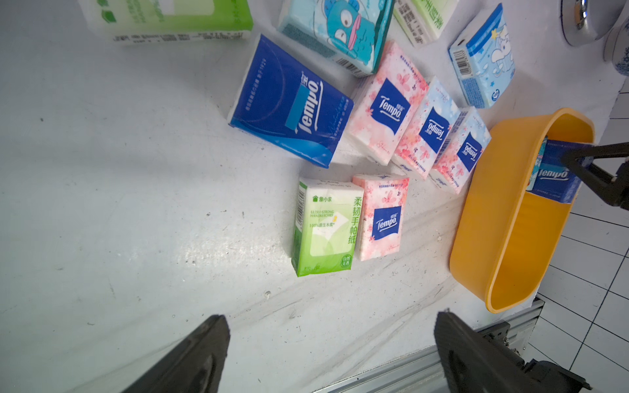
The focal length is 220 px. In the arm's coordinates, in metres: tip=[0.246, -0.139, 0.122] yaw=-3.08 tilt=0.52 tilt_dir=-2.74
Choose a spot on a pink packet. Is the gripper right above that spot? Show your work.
Pink packet: at (390, 93)
Where the gripper would land: (261, 225)
Offset right in the picture ~ 0.096 m
Offset up in the picture ~ 0.096 m
Picture right, in the arm's axes = (cos(yaw), sin(yaw)) = (cos(-3.08), sin(-3.08)) = (-0.998, -0.062)
Picture up, in the arm's axes = (-sin(yaw), cos(yaw)) = (0.062, -0.998)
Move = offset right * picture right + offset up * picture up = 0.096 * (-0.998, -0.062) + 0.096 * (0.062, -0.998) = (-0.090, -0.102) m
Target = tip + move = (0.246, -0.139) + (-0.090, -0.102) = (0.156, -0.241) m
Distance to move = sqrt((-0.090)**2 + (-0.102)**2) = 0.136 m
Lined up (within 0.02 m)? 0.136 >= 0.02, so no
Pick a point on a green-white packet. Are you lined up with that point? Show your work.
Green-white packet: at (125, 21)
Where the gripper would land: (261, 225)
Offset right in the picture ~ -0.059 m
Offset up in the picture ~ 0.118 m
Picture right, in the arm's axes = (cos(yaw), sin(yaw)) = (cos(-3.08), sin(-3.08)) = (-0.998, -0.062)
Picture up, in the arm's axes = (-sin(yaw), cos(yaw)) = (0.062, -0.998)
Move = offset right * picture right + offset up * picture up = -0.059 * (-0.998, -0.062) + 0.118 * (0.062, -0.998) = (0.066, -0.114) m
Target = tip + move = (0.246, -0.139) + (0.066, -0.114) = (0.312, -0.253) m
Distance to move = sqrt(0.066**2 + (-0.114)**2) = 0.132 m
Lined up (within 0.02 m)? 0.132 >= 0.02, so no
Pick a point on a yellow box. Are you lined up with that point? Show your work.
Yellow box: at (512, 224)
Where the gripper would land: (261, 225)
Offset right in the picture ~ 0.245 m
Offset up in the picture ~ -0.022 m
Picture right, in the arm's axes = (cos(yaw), sin(yaw)) = (cos(-3.08), sin(-3.08)) = (-0.998, -0.062)
Picture up, in the arm's axes = (-sin(yaw), cos(yaw)) = (0.062, -0.998)
Move = offset right * picture right + offset up * picture up = 0.245 * (-0.998, -0.062) + (-0.022) * (0.062, -0.998) = (-0.246, 0.007) m
Target = tip + move = (0.246, -0.139) + (-0.246, 0.007) = (0.000, -0.132) m
Distance to move = sqrt((-0.246)**2 + 0.007**2) = 0.246 m
Lined up (within 0.02 m)? 0.246 >= 0.02, so no
